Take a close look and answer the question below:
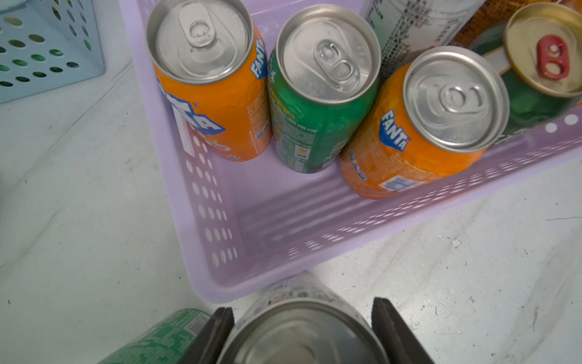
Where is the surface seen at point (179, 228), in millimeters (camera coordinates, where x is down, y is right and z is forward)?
(25, -63, 128)

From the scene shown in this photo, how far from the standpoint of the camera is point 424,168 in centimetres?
12.1

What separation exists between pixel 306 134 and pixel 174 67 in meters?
0.07

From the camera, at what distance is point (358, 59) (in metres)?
0.11

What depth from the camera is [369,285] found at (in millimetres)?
204

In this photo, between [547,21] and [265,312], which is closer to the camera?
[265,312]

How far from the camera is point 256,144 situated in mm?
184

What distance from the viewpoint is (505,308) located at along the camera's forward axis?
207mm

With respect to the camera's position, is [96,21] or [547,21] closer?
[547,21]

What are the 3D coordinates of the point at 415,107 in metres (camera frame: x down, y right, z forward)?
(-0.034, 0.060, 0.111)

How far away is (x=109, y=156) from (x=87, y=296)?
0.12 m

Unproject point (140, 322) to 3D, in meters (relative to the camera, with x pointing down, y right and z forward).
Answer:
(0.112, -0.128, 0.190)

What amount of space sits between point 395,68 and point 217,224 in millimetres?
149

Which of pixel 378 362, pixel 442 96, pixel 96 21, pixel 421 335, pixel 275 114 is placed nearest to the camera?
pixel 378 362

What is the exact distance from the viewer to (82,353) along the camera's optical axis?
0.18m

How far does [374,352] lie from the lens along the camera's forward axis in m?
0.07

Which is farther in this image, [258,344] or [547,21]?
[547,21]

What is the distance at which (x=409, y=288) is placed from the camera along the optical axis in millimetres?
206

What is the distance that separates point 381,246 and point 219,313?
16.6 cm

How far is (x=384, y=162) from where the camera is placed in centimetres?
13.9

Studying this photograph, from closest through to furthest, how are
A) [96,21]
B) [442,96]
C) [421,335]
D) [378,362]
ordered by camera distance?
[378,362] < [442,96] < [421,335] < [96,21]

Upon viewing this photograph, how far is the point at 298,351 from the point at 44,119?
11.85 inches

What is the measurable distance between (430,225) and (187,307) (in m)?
0.23
